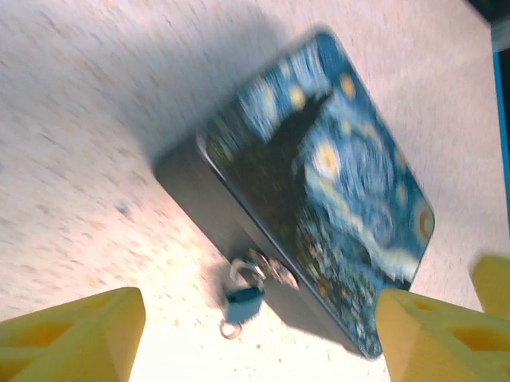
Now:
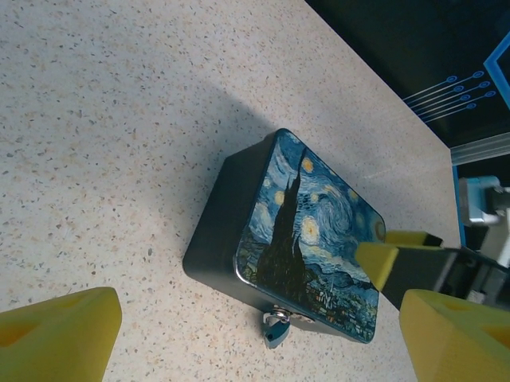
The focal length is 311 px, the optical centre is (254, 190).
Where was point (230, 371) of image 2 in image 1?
[164, 322]
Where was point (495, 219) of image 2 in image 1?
out of view
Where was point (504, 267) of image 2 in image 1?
out of view
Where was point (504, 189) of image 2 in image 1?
moved
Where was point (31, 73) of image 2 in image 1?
out of view
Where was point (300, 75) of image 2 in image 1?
out of view
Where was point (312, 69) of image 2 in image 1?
out of view
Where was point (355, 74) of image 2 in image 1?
out of view
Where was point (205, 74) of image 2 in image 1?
out of view
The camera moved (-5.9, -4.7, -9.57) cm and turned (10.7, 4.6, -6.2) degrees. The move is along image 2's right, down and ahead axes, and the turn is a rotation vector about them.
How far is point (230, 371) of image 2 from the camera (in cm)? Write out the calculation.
In image 1: (164, 322)
Lens distortion: small
With the camera's turn undone = (164, 322) rotated by (-10.7, -4.6, 6.2) degrees = (106, 389)
Shift in x = 106 - 230 = -124 px
Pixels from centre = 106 - 254 = -148 px
Depth = (focal length * move right - pixels from centre * move ahead) / shift = (311 * (-5.9) - (-148) * (-9.57)) / (-124) = (-1834.9 - 1416.36) / (-124) = -3251.26 / (-124) = 26.2 cm
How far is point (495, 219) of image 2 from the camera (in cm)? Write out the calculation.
In image 1: out of view, so can't triangulate
Estimated depth: about 24.4 cm
